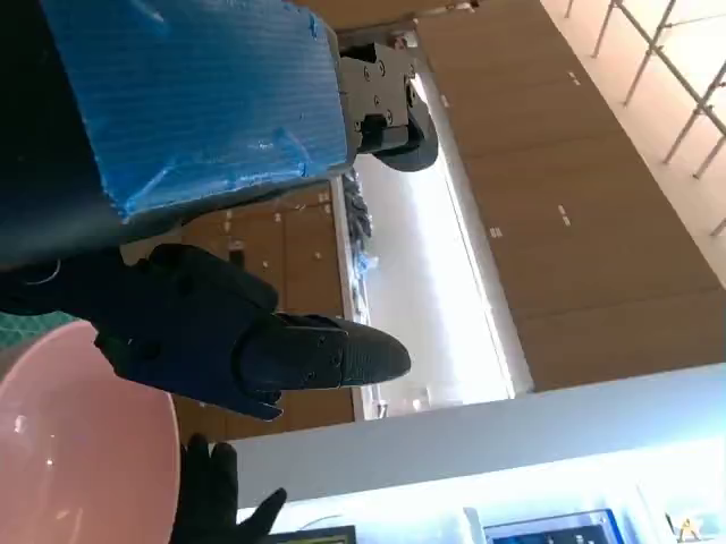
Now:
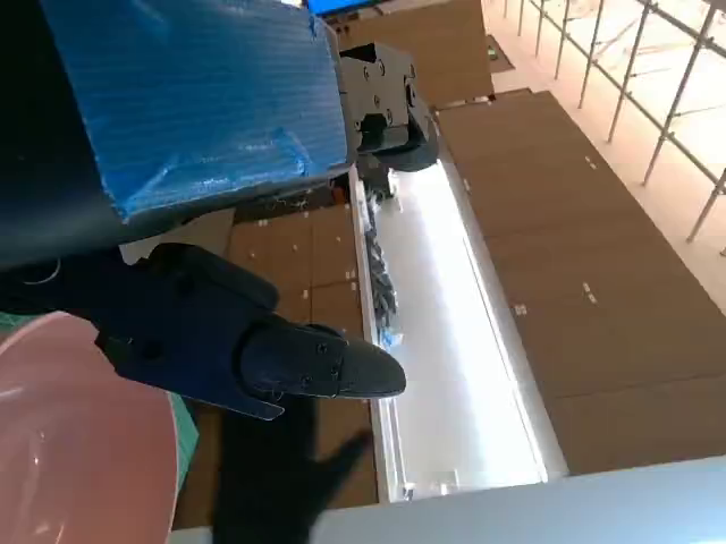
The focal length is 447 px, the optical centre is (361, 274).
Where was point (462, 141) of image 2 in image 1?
[441, 53]
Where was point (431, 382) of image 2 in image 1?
[406, 304]
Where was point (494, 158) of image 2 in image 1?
[474, 72]
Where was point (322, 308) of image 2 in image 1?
[296, 236]
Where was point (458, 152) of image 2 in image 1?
[437, 63]
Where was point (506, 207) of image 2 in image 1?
[485, 126]
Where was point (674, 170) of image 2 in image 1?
[658, 87]
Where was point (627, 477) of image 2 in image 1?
[590, 392]
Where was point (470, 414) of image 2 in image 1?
[442, 334]
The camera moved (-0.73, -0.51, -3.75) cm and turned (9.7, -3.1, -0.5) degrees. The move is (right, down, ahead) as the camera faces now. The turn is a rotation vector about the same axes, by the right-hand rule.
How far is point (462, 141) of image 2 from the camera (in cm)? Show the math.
In image 1: (441, 53)
Lens distortion: small
Without the rotation = (441, 53) rotated by (-9.7, 3.1, 0.5) degrees = (462, 140)
Parallax in y = 140 - 141 = -1 px, too small to triangulate
Estimated depth: about 317.0 cm
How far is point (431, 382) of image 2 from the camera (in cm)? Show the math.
In image 1: (406, 304)
Lens distortion: small
Without the rotation = (406, 304) rotated by (-9.7, 3.1, 0.5) degrees = (432, 383)
Parallax in x = 432 - 431 = 1 px, too small to triangulate
Estimated depth: about 230.4 cm
